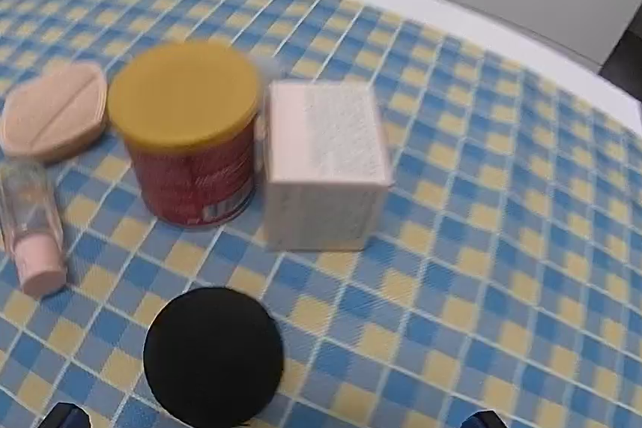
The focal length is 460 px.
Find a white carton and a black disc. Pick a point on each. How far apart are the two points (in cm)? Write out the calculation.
White carton: at (328, 175), depth ≈ 15.2 cm
Black disc: at (212, 347), depth ≈ 17.2 cm
Difference in the image plane ≈ 7.3 cm
Depth difference = 17.2 - 15.2 = 2.0 cm
Total distance = sqrt(difference in the image plane^2 + depth difference^2) = sqrt(7.3^2 + 2.0^2) = 7.6 cm
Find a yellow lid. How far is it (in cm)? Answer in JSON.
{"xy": [183, 97], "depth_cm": 15.3}
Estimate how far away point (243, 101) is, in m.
0.152
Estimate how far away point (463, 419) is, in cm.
17.0
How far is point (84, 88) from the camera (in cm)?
21.4
